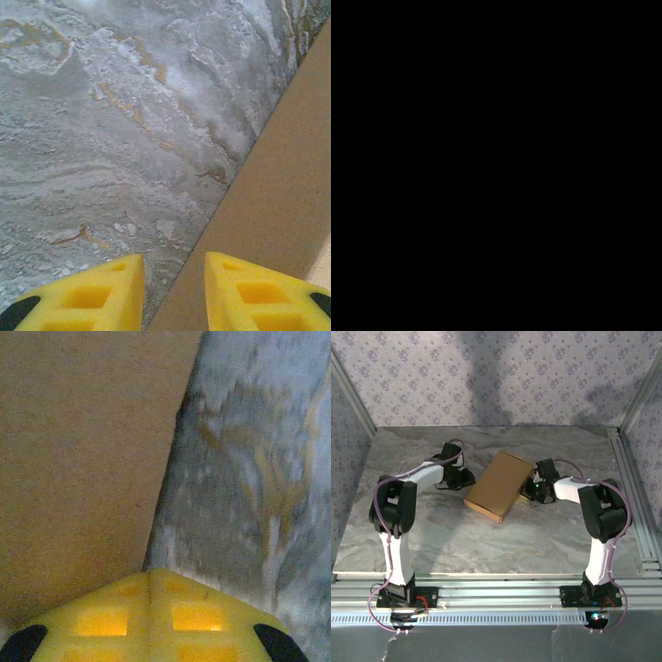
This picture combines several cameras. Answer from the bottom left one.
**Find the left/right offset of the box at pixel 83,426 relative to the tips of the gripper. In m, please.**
0.012 m to the left

